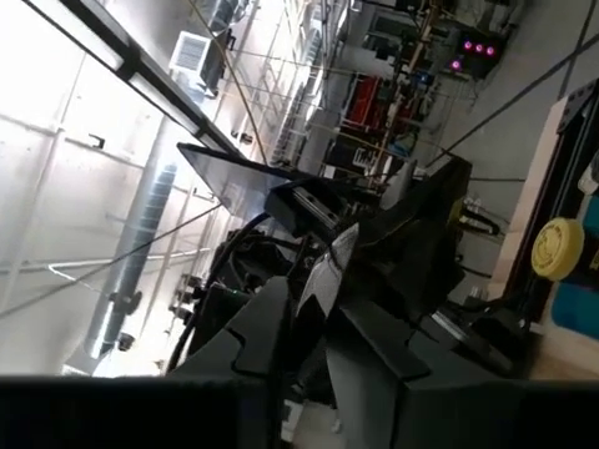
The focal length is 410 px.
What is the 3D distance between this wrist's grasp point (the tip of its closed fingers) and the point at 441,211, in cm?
14.3

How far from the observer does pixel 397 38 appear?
192.91 inches

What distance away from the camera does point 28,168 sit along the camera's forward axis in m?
2.518

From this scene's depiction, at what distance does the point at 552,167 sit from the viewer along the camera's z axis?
58.7 centimetres

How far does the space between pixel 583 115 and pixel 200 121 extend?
281.2cm

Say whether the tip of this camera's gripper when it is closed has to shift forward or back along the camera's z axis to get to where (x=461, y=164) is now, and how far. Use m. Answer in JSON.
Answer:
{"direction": "forward", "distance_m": 0.117}

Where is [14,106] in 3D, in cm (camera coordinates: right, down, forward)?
(-170.6, -70.6, 229.4)

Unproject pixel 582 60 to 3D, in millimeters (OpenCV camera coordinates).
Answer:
(1745, -1017, 2639)

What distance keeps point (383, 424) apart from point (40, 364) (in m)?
3.900

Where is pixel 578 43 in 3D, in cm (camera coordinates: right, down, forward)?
(180.9, -118.3, 277.3)

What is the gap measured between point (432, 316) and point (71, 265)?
3.504 m

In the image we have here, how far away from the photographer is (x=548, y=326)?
49.8cm

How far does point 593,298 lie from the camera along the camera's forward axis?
1.193ft

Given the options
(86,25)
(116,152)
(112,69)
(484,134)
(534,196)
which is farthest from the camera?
(484,134)

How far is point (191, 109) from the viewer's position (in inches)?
111.94

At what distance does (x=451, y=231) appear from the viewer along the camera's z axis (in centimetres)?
23.5

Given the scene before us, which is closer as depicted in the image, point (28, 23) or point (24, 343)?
point (28, 23)

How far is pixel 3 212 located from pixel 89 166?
752 millimetres

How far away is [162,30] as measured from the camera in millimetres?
3199

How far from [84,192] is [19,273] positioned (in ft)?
2.499

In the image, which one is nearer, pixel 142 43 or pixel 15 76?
pixel 15 76

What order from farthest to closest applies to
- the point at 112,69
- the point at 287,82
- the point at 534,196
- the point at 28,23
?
the point at 287,82 → the point at 28,23 → the point at 112,69 → the point at 534,196

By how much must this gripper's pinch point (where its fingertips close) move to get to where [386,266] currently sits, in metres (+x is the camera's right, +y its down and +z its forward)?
(0.049, 0.006, 0.135)

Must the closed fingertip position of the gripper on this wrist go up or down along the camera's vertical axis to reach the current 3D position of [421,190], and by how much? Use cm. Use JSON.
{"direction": "up", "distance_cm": 3.8}

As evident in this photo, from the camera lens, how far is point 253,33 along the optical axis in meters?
4.941

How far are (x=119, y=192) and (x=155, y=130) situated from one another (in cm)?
67.8

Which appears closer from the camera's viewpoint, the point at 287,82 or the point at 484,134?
the point at 484,134
